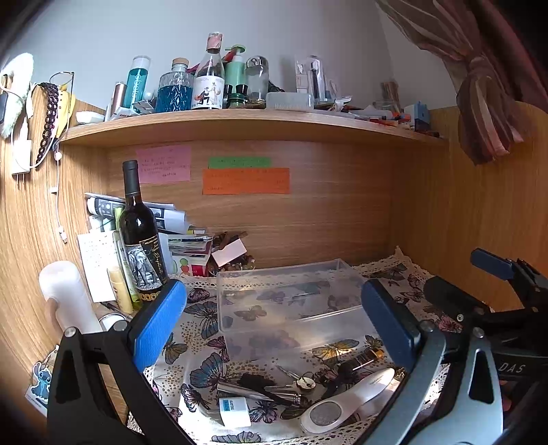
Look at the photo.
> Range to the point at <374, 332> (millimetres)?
From where the picture was taken, the point at <374, 332> is about 297 mm away.
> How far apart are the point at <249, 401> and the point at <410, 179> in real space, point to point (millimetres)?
The distance separating the point at <249, 401> and the point at <410, 179> is roughly 578 mm.
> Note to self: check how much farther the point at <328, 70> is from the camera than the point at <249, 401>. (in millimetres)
The range offset of the point at <328, 70> beyond the point at <249, 401> is 228 mm.
